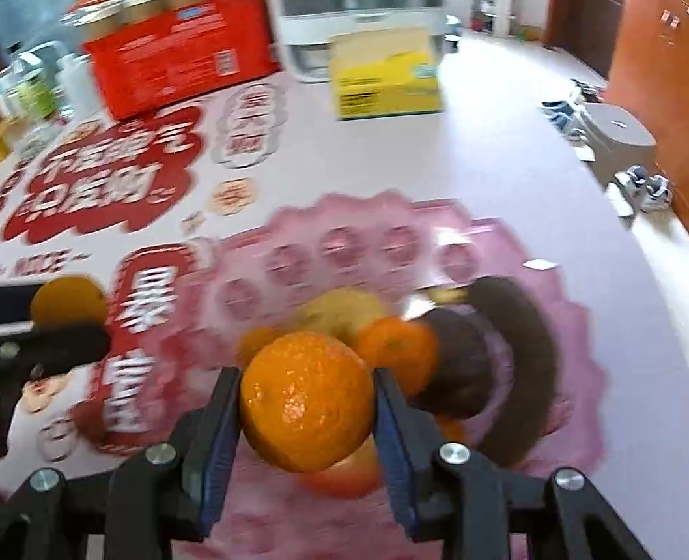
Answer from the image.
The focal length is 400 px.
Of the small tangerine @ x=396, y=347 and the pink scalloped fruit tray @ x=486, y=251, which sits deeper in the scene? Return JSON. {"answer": "pink scalloped fruit tray"}
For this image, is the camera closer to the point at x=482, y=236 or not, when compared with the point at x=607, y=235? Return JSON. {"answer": true}
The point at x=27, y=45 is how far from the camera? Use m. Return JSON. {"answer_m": 0.53}
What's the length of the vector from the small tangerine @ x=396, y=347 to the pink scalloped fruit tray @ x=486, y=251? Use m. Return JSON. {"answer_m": 0.12}
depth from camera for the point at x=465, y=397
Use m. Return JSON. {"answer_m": 0.20}
